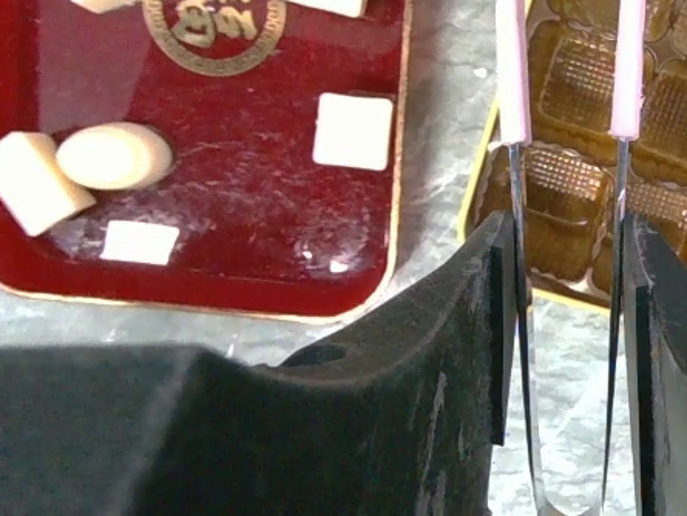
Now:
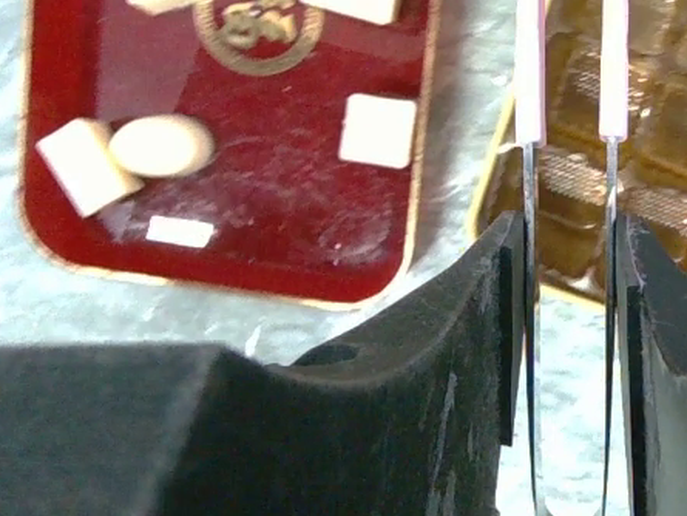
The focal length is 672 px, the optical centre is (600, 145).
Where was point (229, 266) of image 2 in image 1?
[195, 283]
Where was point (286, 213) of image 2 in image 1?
[256, 224]
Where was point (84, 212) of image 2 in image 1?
[31, 232]
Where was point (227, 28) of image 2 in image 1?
[181, 26]
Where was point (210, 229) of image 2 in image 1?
[173, 244]
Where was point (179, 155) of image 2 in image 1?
[134, 166]
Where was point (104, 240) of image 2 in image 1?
[55, 261]
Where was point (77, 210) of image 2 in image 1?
[24, 230]
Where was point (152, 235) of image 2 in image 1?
[108, 253]
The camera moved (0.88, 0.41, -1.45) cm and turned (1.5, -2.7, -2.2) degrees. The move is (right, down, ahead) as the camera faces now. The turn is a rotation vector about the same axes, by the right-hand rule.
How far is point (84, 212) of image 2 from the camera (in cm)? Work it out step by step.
Same point in image 1: (31, 232)
Lens distortion: too large to triangulate
Depth ≈ 28.0 cm
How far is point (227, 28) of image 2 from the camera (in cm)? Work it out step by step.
Same point in image 1: (181, 26)
Lens distortion: small
Corrected for the turn = (181, 26) rotated by (-1.5, 2.7, 2.2) degrees = (230, 32)
Shift in y = 32 - 28 = 4 px, too small to triangulate
Depth ≈ 28.7 cm
